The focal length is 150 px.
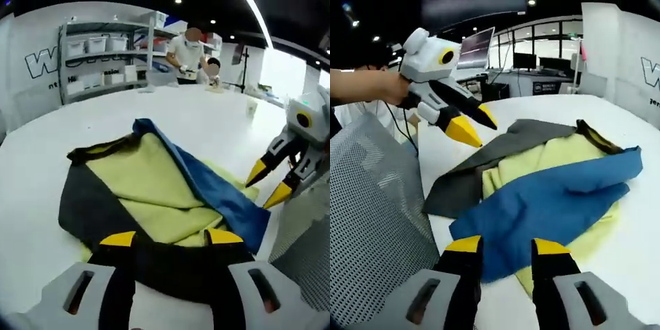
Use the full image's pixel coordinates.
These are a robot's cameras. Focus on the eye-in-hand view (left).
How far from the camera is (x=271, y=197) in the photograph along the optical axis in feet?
0.535

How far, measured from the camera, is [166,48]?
2.252 m

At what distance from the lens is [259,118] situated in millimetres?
664

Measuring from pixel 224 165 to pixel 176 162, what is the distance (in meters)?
0.123

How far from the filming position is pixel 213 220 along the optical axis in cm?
18.5

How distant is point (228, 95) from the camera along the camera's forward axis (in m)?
1.196

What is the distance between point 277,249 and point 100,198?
28.6cm

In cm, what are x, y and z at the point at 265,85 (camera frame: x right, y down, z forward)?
(265.0, -212.2, 276.3)

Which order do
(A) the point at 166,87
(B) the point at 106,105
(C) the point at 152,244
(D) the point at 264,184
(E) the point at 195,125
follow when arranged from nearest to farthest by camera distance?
(C) the point at 152,244 → (D) the point at 264,184 → (E) the point at 195,125 → (B) the point at 106,105 → (A) the point at 166,87

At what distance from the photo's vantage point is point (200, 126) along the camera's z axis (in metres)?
0.487

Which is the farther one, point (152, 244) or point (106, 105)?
point (106, 105)

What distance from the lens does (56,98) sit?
1.748 metres

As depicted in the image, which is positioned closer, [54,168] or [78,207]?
[78,207]

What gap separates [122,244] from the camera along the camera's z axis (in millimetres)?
82

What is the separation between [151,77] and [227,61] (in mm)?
4688

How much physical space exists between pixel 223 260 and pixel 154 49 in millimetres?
3415

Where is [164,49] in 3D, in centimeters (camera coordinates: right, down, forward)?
(-3.6, -235.0, 228.3)
